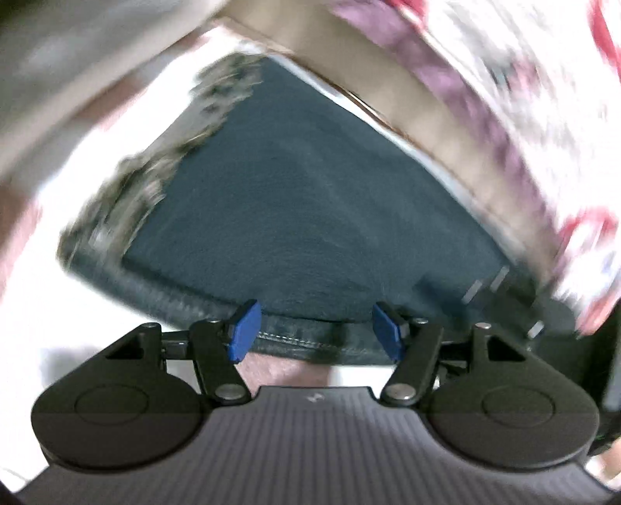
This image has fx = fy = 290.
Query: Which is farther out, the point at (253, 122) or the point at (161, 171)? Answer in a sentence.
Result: It would be the point at (253, 122).
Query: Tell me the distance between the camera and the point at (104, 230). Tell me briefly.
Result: Somewhere near 0.136 meters.
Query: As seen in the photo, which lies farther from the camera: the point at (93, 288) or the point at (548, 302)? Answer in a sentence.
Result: The point at (548, 302) is farther.
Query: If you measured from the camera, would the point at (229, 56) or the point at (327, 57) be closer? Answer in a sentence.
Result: The point at (229, 56) is the nearer one.
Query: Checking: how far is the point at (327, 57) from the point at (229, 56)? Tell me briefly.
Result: Roughly 0.144 meters in a straight line.
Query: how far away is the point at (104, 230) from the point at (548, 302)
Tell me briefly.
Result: 0.313 meters or so.
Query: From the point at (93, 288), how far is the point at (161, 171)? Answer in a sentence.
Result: My estimate is 0.085 meters.
